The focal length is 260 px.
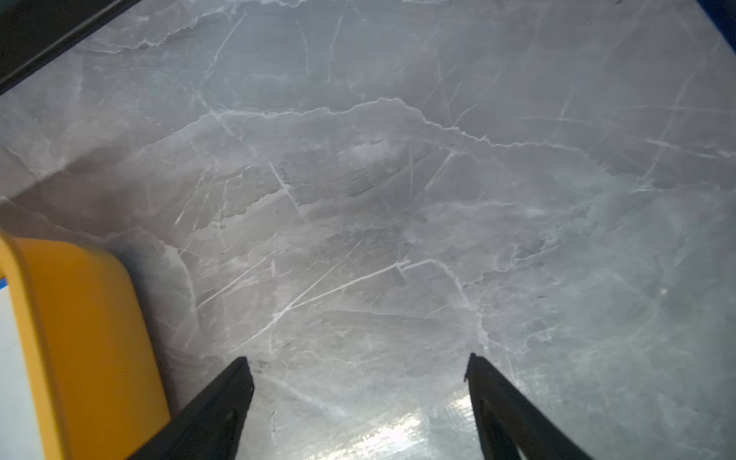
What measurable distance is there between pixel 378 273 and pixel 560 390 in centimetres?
12.2

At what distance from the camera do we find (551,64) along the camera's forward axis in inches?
6.60

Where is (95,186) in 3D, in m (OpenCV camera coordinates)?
(-0.222, -0.030, 0.215)

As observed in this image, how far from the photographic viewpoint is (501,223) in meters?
0.163

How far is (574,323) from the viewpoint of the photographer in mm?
151

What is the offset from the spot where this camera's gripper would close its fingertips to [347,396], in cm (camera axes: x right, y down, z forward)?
(-1.0, 5.2, 7.2)

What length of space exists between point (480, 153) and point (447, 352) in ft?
0.395

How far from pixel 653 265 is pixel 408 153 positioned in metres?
0.155

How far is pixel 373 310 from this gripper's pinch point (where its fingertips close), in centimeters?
7.5

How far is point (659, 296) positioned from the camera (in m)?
0.146

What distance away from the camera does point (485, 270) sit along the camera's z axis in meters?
0.162

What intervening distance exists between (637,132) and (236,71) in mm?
277

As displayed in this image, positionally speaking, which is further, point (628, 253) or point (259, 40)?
point (259, 40)

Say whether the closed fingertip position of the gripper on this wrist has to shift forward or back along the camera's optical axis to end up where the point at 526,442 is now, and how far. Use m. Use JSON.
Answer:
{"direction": "back", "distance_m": 0.032}

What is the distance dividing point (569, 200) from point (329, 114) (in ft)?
0.544

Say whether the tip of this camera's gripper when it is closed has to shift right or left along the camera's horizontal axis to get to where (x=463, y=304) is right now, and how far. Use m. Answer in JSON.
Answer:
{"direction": "right", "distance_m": 0.063}

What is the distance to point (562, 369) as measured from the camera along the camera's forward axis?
15.0 centimetres

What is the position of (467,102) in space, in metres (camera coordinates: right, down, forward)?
(0.072, -0.078, 0.174)

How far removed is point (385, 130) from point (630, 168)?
150 mm

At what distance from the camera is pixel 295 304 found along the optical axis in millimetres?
178

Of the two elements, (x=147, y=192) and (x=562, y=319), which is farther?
(x=147, y=192)

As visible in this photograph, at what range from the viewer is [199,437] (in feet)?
0.220

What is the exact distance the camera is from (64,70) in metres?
0.232

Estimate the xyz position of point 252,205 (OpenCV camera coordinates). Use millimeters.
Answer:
(-80, -14, 190)
